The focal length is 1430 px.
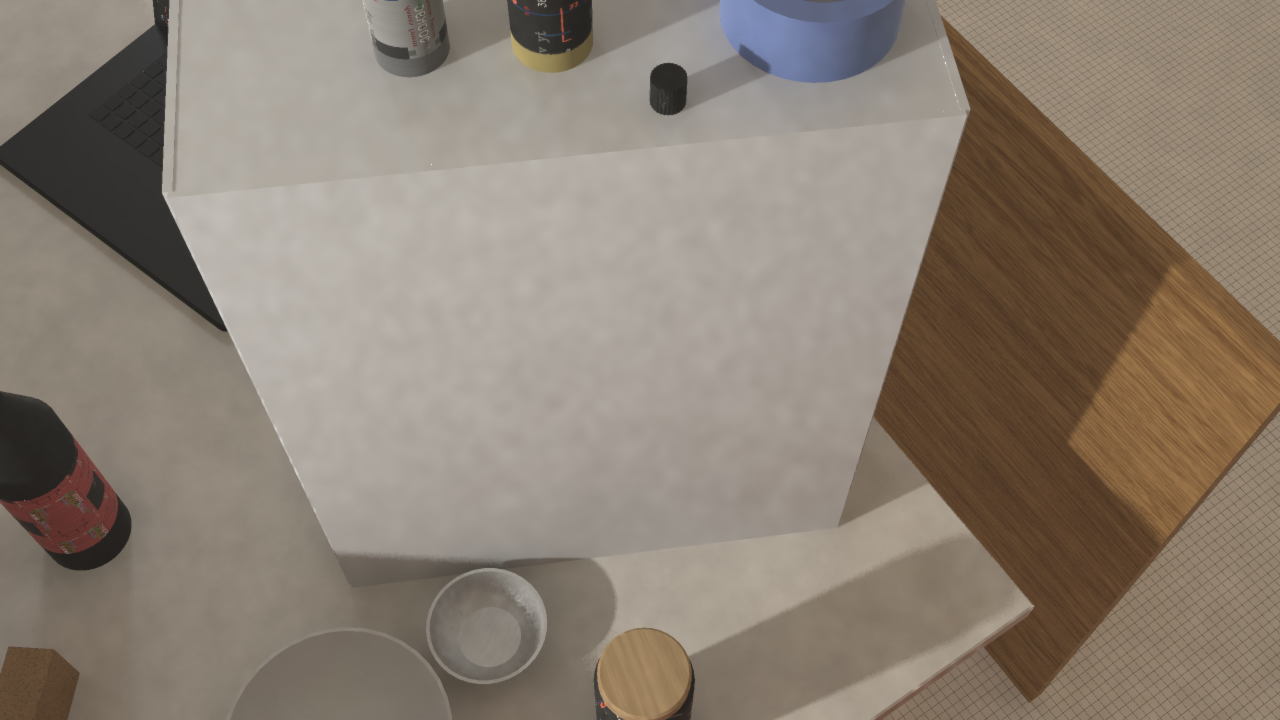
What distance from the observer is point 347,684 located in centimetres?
120.5

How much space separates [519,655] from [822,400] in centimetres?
36.2

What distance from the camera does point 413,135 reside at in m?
0.781

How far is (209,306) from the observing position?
139.1 cm

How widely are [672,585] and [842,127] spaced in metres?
0.585

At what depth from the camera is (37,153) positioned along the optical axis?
1483 mm

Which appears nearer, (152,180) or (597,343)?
(597,343)

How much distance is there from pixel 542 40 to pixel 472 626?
619 mm

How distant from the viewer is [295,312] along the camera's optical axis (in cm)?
87.0

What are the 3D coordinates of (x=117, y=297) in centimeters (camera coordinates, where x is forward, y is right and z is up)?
(141.0, -51.6, 6.2)

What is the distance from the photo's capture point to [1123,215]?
46.34 inches

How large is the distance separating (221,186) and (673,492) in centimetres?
52.4

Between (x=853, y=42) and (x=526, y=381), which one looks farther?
(x=526, y=381)

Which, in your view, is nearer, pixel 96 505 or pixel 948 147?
pixel 948 147

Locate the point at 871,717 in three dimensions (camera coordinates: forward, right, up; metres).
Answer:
(1.205, 0.196, -0.302)

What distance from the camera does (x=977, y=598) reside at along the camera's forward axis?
4.127 feet

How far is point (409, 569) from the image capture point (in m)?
1.242

